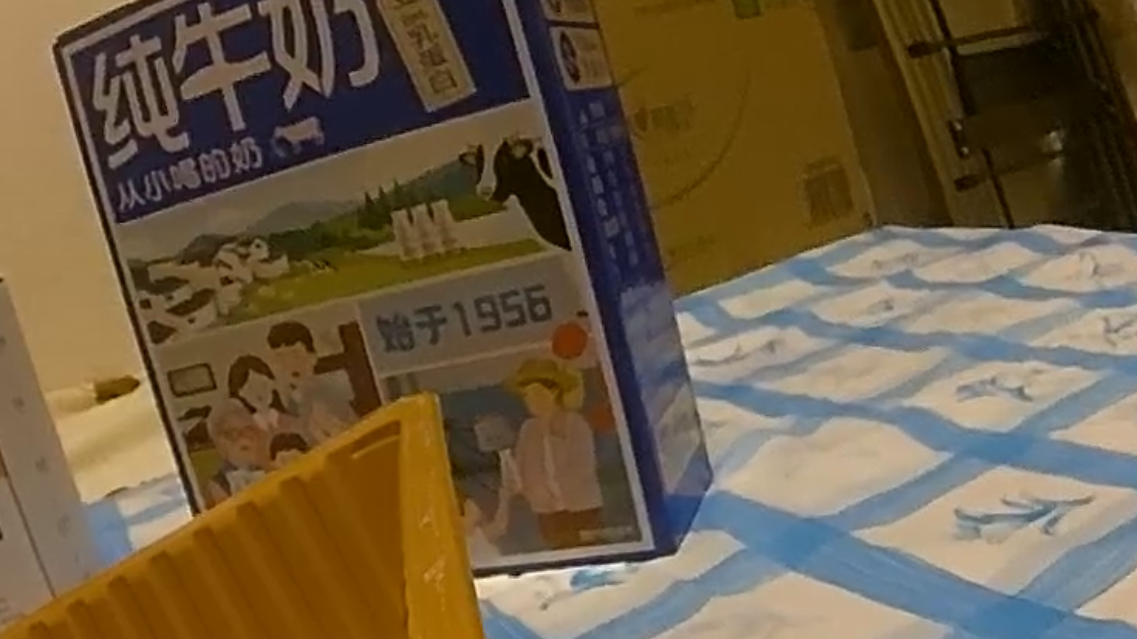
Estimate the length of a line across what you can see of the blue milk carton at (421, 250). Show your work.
Physical size ≈ 23.4 cm
Edge pixels: (138, 331), (641, 188)
Size in the image = √((641 − 138)² + (331 − 188)²) = 523 px
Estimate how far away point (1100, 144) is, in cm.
156.0
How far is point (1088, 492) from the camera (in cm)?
38.0
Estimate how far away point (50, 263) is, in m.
1.27
